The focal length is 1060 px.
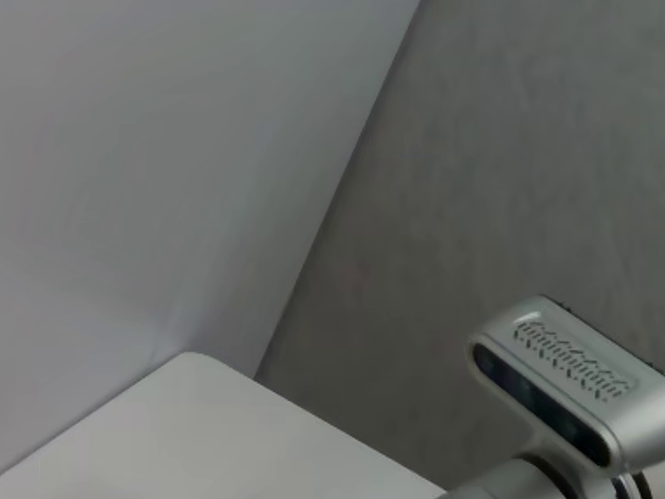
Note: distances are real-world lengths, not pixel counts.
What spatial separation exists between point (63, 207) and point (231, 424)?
0.307 metres

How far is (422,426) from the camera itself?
1246 millimetres

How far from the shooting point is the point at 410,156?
1.166 meters

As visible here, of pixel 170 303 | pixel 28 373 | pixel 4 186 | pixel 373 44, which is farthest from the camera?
pixel 373 44

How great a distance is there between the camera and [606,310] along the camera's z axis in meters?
1.151

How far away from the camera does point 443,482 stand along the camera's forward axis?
4.106ft

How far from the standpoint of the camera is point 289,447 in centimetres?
82.0

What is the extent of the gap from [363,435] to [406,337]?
5.39 inches

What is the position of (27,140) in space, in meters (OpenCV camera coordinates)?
(-0.144, -0.051, 0.494)

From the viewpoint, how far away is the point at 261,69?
29.59 inches

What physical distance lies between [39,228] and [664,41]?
0.730 metres

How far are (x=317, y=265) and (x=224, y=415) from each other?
42.6cm

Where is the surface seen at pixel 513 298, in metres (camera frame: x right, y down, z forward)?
(0.194, 0.053, 1.177)

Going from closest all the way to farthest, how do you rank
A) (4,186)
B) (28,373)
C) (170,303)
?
(4,186), (28,373), (170,303)

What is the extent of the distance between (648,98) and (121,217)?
63.7cm

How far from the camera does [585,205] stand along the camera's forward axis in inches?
44.44

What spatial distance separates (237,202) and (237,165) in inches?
1.98

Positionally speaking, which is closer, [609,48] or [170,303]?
[170,303]

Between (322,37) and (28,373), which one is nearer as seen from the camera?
(28,373)

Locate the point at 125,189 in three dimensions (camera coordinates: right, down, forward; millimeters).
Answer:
(-124, -35, 628)

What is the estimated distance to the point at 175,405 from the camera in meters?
0.806

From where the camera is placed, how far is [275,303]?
1.141 metres

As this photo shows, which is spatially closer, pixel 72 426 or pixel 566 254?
pixel 72 426
